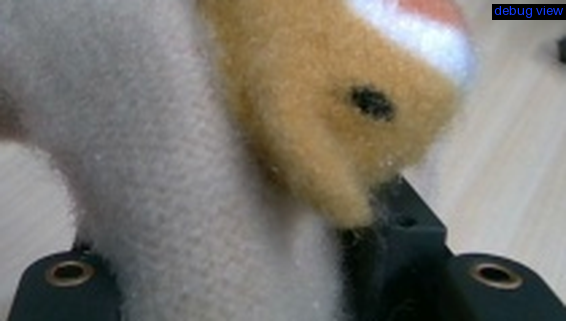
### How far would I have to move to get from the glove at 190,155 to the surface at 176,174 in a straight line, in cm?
Roughly 0.3 centimetres.

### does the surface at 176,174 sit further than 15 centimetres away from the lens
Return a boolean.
False

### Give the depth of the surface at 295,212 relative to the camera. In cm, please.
Roughly 8.1 centimetres.

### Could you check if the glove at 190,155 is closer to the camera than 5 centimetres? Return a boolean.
False

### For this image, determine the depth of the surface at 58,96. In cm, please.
Roughly 7.9 centimetres.

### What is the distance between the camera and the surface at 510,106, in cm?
Roughly 36.3 centimetres.

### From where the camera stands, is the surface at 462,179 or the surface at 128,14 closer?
The surface at 128,14.

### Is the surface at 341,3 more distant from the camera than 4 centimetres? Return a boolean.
True

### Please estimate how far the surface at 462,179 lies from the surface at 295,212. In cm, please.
Roughly 25.6 centimetres.

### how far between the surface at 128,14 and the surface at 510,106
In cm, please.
Roughly 32.5 centimetres.

